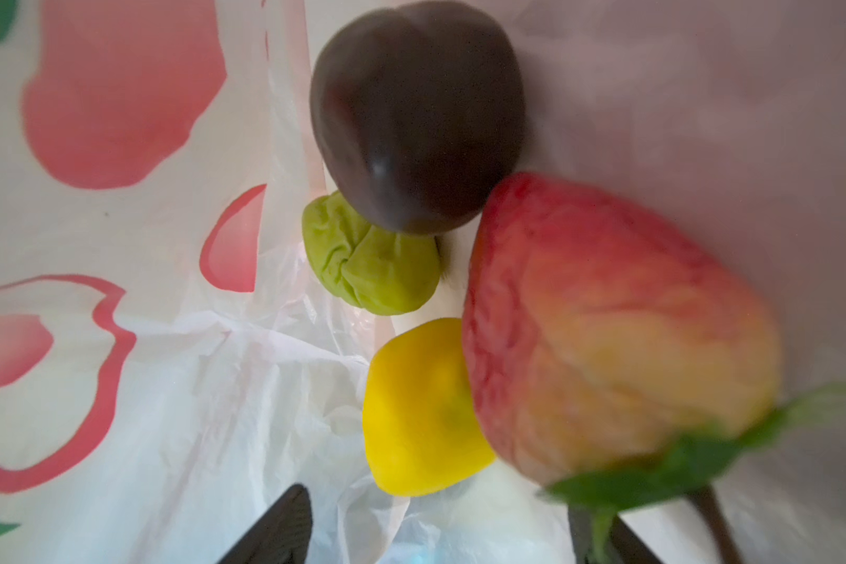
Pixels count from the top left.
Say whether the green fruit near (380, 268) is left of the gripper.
yes

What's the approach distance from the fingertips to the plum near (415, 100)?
3.0 centimeters

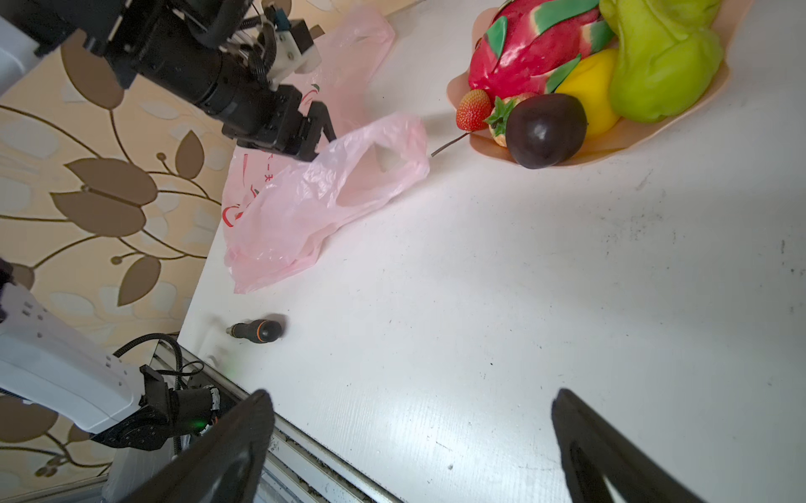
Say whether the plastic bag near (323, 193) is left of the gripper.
yes

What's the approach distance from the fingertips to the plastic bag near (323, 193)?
31.1 centimeters

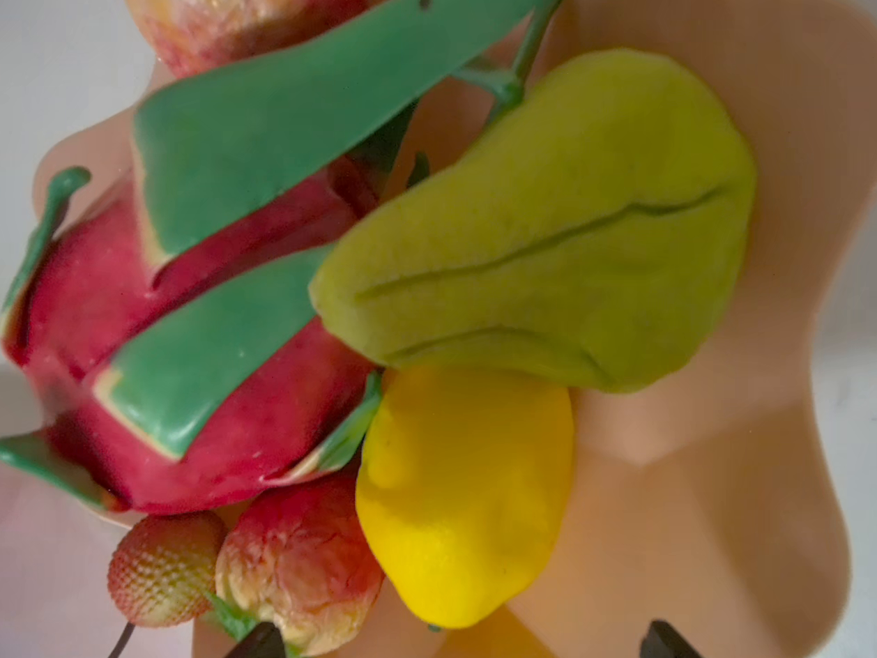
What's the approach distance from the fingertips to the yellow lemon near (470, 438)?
3.6 centimeters

